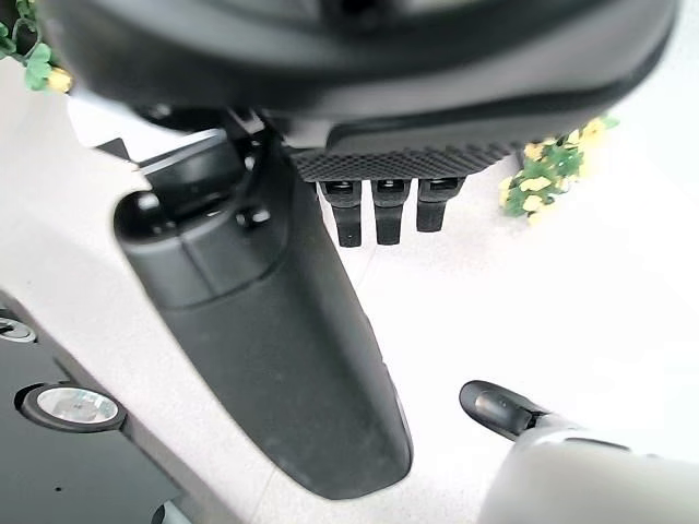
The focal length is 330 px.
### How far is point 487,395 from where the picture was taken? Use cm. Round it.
50 cm

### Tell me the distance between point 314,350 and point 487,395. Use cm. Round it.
52 cm

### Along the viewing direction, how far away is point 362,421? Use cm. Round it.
7 cm

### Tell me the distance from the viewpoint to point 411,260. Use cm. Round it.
59 cm

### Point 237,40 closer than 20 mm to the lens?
no

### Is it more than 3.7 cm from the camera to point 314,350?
yes

